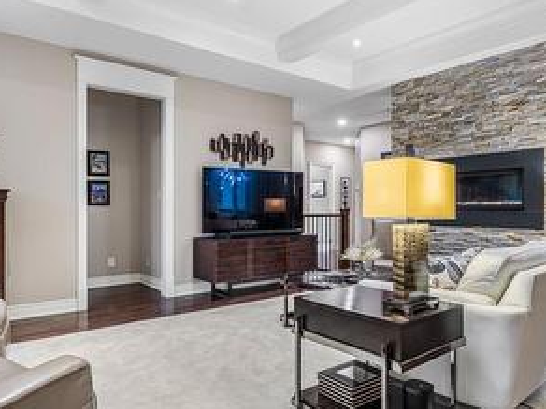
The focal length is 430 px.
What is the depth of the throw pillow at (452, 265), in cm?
256.2
